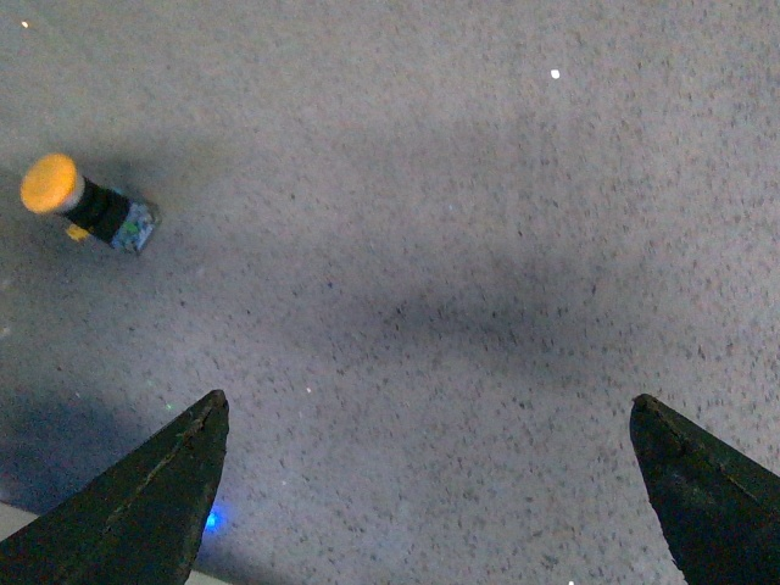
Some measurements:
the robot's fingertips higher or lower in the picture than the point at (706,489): Higher.
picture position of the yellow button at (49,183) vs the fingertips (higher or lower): Higher.
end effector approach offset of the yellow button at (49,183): 20.5 cm.
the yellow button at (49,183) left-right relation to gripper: Left.
